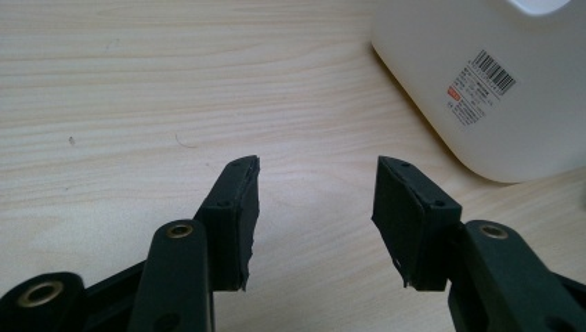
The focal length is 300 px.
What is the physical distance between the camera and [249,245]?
0.288 ft

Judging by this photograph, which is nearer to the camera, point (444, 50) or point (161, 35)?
point (444, 50)

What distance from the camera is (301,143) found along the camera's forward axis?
17.9cm

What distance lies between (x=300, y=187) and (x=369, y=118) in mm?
76

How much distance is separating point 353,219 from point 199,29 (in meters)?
0.177

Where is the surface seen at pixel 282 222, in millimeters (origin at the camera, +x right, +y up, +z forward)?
(-4, -28, 148)

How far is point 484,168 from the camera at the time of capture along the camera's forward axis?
0.562ft

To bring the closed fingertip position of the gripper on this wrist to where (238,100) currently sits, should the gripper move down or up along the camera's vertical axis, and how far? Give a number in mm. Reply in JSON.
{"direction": "up", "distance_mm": 48}

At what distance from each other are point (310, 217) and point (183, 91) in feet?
0.361

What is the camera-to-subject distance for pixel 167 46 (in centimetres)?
20.6

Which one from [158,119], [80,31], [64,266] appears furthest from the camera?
[80,31]

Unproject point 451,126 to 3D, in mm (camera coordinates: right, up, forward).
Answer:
(95, 23, 178)

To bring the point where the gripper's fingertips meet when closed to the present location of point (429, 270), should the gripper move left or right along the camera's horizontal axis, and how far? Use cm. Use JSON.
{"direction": "right", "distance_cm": 2.5}

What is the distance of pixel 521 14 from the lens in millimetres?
130

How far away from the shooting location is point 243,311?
12.2cm

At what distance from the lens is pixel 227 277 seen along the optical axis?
0.077 m

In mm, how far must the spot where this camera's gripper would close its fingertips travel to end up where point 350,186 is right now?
60

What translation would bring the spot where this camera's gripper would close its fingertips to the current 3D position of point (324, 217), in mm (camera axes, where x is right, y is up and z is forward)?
(6, -20, 41)

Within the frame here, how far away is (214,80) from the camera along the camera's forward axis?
0.195 meters

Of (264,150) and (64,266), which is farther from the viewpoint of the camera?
(264,150)

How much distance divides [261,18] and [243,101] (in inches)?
3.90

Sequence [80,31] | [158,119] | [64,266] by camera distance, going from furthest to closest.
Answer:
[80,31], [158,119], [64,266]

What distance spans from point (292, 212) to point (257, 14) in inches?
7.11

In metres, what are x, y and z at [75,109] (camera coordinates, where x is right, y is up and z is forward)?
(-0.119, 0.030, 0.163)

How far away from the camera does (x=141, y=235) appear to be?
132 millimetres

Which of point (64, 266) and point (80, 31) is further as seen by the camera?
point (80, 31)

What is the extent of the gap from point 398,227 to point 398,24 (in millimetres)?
166
